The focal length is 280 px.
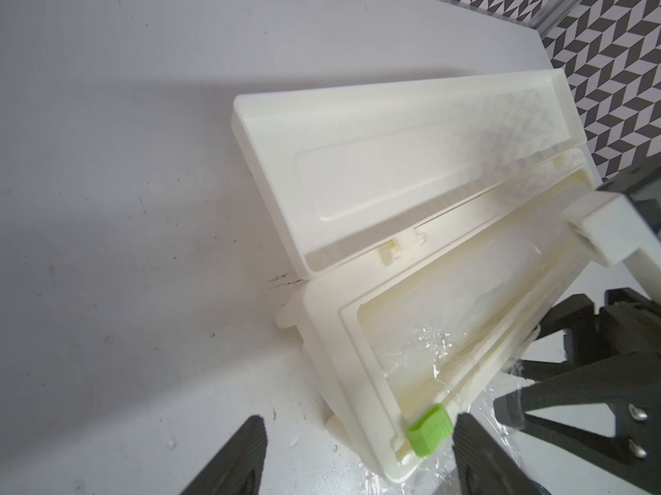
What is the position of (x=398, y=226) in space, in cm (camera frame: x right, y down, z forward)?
(3.8, -1.1, 15.7)

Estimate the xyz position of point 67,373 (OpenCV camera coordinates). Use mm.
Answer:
(-135, 61, 142)

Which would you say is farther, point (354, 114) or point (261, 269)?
point (261, 269)

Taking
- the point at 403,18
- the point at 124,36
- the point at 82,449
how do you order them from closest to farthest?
the point at 82,449 < the point at 124,36 < the point at 403,18

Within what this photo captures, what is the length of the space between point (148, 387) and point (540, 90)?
39.4 cm

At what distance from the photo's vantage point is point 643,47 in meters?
0.498

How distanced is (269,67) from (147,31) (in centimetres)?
9.3

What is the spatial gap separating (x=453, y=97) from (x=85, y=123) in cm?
24.2

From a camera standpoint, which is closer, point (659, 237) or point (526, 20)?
point (659, 237)

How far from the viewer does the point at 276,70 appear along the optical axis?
0.259 metres

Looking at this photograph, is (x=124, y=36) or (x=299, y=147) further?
(x=124, y=36)

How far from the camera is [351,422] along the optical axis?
0.372ft

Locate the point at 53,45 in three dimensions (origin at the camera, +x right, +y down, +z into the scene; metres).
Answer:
(-0.177, -0.121, 0.181)

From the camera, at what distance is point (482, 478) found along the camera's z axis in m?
0.072

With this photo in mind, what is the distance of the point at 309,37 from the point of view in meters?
0.291

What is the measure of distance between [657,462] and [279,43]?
0.375 m

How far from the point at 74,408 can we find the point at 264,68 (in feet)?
0.868

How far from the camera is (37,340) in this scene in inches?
5.54

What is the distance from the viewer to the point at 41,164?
161 millimetres

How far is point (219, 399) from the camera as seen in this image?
168mm

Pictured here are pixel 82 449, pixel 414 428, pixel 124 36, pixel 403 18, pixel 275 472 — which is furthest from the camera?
pixel 403 18

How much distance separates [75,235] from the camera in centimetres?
15.9
